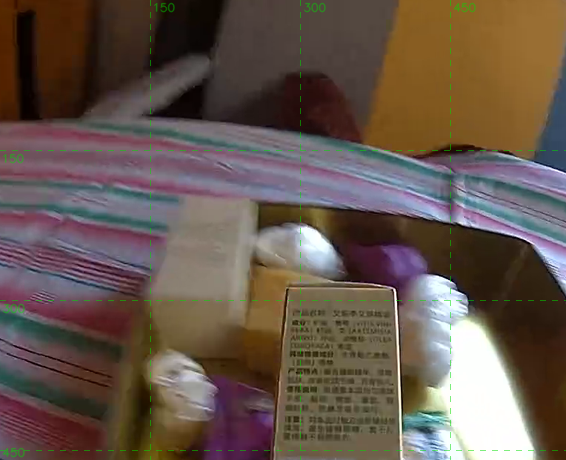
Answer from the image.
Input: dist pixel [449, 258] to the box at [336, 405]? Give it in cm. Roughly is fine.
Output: 27 centimeters
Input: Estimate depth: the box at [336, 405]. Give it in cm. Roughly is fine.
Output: 10 centimeters
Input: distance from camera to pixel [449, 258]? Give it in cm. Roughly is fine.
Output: 34 centimeters
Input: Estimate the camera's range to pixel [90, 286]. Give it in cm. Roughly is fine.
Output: 31 centimeters
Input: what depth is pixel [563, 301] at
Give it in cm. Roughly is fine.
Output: 28 centimeters
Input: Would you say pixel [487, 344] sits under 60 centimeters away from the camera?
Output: yep
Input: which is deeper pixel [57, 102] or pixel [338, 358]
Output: pixel [57, 102]
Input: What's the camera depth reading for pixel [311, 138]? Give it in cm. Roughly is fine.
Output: 55 centimeters
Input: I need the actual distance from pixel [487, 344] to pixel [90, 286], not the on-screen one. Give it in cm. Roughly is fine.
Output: 29 centimeters
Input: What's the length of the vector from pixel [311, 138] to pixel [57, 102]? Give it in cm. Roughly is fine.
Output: 95 centimeters
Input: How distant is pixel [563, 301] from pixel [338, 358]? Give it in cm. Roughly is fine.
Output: 25 centimeters
